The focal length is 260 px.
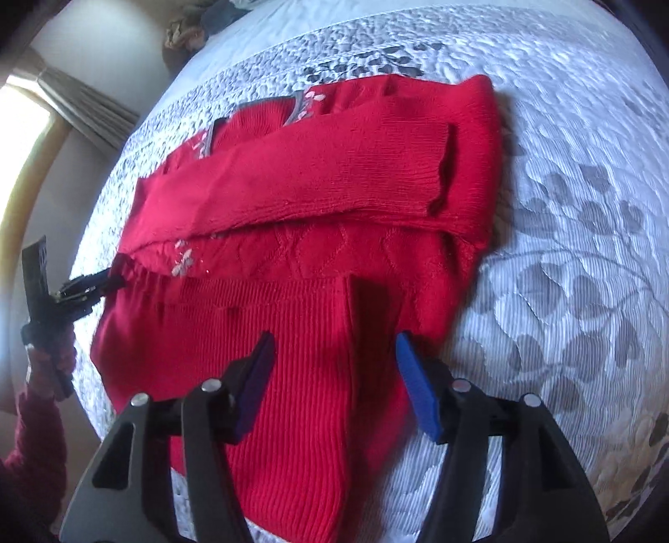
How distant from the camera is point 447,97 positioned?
154mm

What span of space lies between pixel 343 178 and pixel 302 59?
0.291 metres

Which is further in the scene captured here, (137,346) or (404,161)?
(137,346)

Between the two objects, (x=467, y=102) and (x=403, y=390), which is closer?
(x=403, y=390)

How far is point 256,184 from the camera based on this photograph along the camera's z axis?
0.202 metres

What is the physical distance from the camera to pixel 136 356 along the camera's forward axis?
0.613ft

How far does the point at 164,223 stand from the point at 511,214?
33.0 cm

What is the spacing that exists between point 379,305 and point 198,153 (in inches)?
12.87

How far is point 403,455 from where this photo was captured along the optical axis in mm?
100

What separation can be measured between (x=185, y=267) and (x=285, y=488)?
19.9 cm

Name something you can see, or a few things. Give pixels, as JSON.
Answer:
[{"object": "curtained window", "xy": [62, 105]}]

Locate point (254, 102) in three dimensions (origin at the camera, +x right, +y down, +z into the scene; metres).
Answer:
(-0.101, -0.216, 0.256)

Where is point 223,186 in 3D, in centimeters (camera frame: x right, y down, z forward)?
(-10.9, -8.5, 22.1)

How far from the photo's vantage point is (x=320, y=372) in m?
0.127

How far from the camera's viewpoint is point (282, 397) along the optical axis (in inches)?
5.05

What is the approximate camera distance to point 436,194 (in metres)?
0.127

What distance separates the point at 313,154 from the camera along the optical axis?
7.47 inches

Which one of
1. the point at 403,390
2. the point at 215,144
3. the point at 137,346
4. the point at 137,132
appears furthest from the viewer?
the point at 137,132
